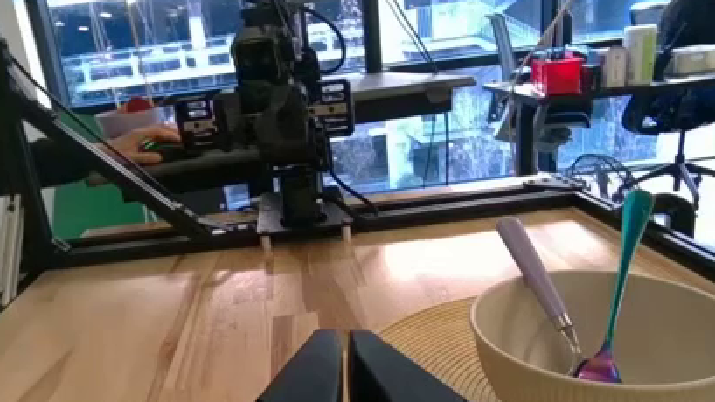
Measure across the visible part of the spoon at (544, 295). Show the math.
Physical span ≈ 11.0 cm
Edge pixels: (505, 217), (578, 363)
Span in the image = √((578 − 505)² + (363 − 217)²) = 163 px
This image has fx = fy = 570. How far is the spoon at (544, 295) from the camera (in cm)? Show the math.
Depth = focal length × physical span ÷ span in the image = 570 × 11.0 ÷ 163 = 38.5 cm
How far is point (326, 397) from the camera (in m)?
0.076
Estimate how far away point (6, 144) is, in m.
0.712
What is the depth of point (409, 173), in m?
3.349
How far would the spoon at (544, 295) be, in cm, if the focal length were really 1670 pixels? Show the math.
Depth = focal length × physical span ÷ span in the image = 1670 × 11.0 ÷ 163 = 112.7 cm
